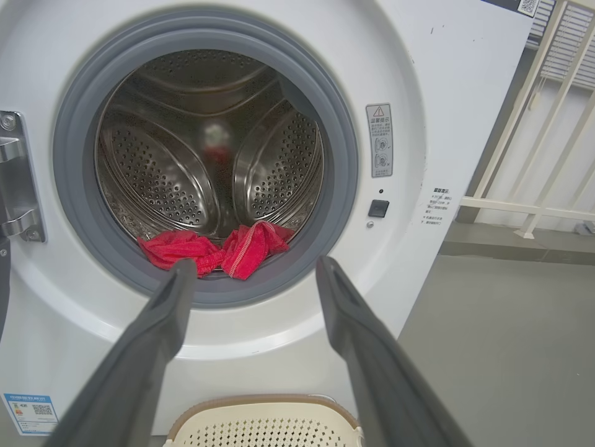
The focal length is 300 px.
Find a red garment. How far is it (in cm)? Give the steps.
Pixel: (253, 243)
Opposite edges: (222, 267), (279, 226)
Size in pixels = √((279 − 222)² + (267 − 226)²) = 70 px
Physical size ≈ 10.5 cm
Distance = focal length × physical size / size in pixels = 300 × 10.5 / 70 = 45.0 cm
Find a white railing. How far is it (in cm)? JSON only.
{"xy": [572, 154], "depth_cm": 134.7}
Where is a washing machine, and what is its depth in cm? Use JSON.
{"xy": [88, 125], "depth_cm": 29.7}
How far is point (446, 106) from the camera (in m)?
0.309
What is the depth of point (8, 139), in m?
0.289
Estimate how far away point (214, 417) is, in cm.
47.6
